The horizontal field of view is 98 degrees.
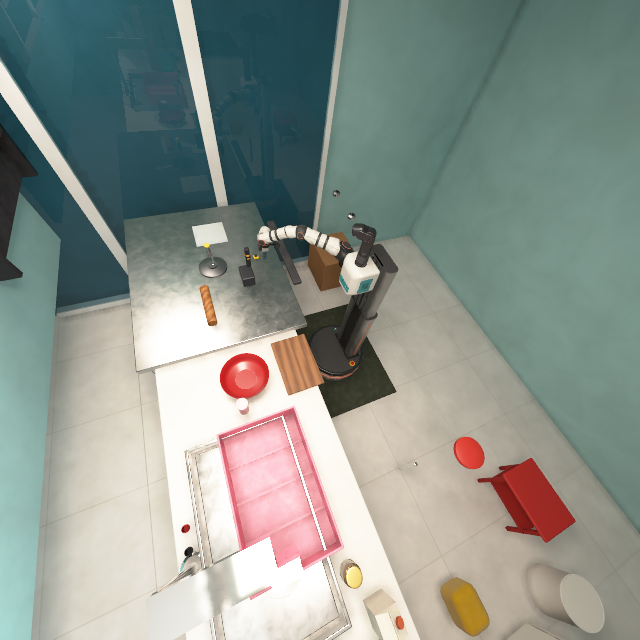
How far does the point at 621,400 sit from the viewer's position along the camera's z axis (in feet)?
6.832

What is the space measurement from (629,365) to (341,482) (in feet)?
7.407

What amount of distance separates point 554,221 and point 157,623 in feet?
10.256

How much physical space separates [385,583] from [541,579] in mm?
1545

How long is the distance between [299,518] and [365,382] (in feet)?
4.848

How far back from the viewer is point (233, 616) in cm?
105.8

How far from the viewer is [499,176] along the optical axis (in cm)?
247.8

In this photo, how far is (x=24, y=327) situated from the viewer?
4.447 feet

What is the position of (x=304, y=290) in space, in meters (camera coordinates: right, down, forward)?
(-0.173, -0.328, 3.084)

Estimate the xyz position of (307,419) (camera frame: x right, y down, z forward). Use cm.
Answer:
(-6.7, 53.1, 147.9)

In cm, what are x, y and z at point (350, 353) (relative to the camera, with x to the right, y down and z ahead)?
(26.0, 28.5, 236.0)

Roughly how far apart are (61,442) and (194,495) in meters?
1.627

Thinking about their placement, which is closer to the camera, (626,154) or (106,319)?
(626,154)

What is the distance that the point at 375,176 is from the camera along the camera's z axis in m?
2.770

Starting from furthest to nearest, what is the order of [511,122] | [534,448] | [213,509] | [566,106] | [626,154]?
[534,448] > [511,122] > [566,106] > [626,154] > [213,509]

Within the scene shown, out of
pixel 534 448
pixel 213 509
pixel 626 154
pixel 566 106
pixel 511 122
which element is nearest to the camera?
pixel 213 509

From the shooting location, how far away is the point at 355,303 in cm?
197.8

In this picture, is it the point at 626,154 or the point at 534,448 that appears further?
the point at 534,448

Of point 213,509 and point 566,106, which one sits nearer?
point 213,509

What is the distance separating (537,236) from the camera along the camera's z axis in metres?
2.320

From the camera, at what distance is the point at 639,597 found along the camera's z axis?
198.4 centimetres

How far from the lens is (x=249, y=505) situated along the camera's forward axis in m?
1.238

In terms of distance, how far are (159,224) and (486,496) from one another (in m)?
3.298
